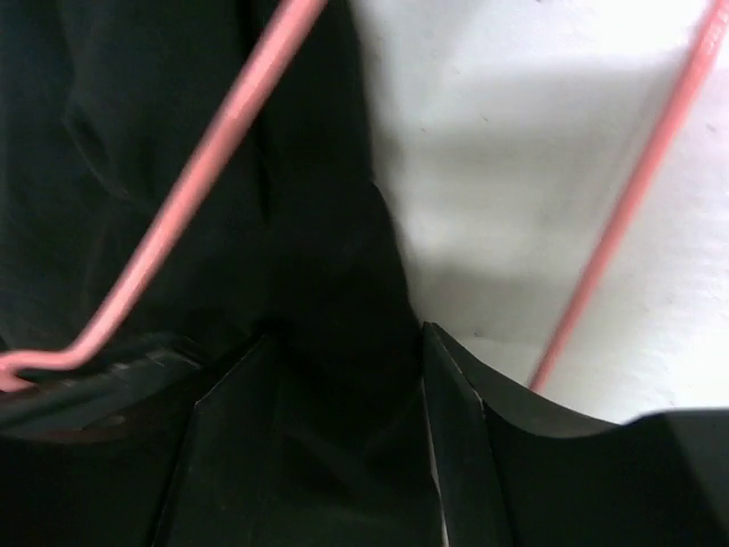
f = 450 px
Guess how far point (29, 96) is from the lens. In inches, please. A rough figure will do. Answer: 6in, roughly.
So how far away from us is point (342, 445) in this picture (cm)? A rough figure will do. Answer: 15cm or so.
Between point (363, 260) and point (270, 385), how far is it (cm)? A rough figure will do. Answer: Straight line: 4cm.
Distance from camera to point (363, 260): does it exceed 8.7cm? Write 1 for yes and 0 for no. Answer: 1
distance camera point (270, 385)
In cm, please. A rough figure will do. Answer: The camera is 13cm from point (270, 385).
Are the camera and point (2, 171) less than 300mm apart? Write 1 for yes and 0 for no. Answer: 1
